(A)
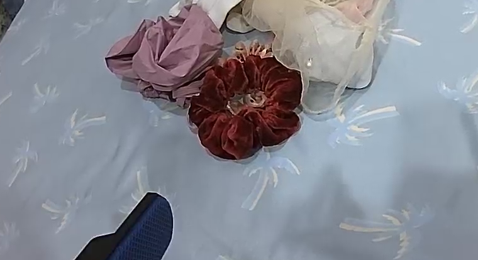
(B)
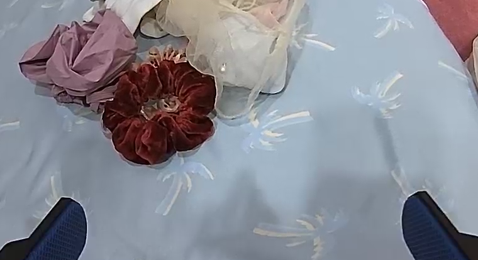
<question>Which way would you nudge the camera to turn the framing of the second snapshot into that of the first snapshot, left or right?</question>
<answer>Left.</answer>
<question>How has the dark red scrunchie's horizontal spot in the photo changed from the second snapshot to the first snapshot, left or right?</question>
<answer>Right.</answer>
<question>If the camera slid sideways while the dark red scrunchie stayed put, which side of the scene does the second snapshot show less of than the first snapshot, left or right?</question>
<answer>Left.</answer>
